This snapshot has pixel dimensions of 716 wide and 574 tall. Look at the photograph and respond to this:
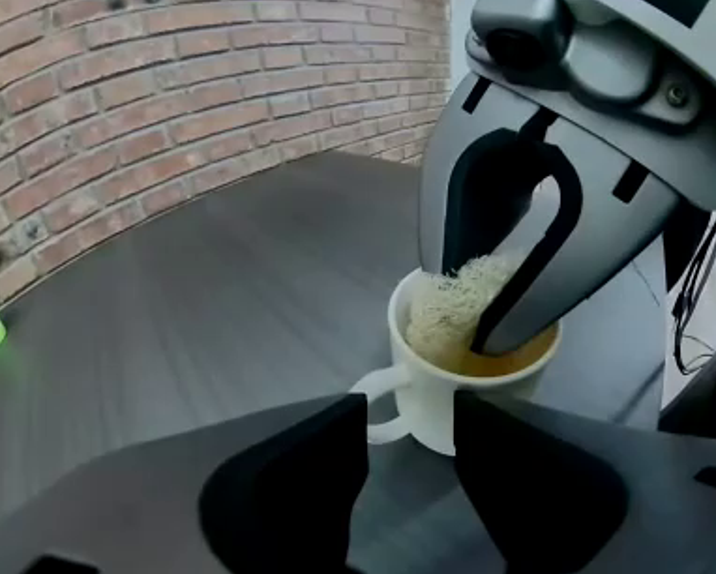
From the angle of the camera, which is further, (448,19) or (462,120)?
(448,19)

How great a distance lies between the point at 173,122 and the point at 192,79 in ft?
0.351

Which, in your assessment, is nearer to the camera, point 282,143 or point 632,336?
point 632,336

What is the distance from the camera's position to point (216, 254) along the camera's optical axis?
415 mm

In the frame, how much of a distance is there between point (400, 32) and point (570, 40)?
3.622 feet

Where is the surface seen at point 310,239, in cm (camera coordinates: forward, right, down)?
(40.6, -6.9, -6.8)

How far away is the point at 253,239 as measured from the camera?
1.422 ft

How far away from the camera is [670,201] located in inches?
2.30

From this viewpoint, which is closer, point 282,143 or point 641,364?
point 641,364

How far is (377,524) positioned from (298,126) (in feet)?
2.857

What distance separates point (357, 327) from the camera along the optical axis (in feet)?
0.864

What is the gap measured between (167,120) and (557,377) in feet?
2.666

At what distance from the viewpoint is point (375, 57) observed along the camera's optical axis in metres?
0.786

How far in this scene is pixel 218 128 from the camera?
2.024ft

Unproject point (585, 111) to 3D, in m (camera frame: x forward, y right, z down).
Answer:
(0.072, 0.083, -0.065)

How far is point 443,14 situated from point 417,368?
1.430m

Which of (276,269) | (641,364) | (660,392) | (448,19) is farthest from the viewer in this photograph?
(448,19)

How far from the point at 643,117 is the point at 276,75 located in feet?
2.728

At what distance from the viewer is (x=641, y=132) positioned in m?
0.058

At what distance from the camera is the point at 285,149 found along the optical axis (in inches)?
29.80

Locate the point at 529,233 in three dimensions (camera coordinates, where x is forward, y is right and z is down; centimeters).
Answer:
(33.4, 23.0, -7.1)

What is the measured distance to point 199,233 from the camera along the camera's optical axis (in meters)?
0.486

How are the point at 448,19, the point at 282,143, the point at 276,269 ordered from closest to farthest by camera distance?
the point at 276,269 < the point at 282,143 < the point at 448,19
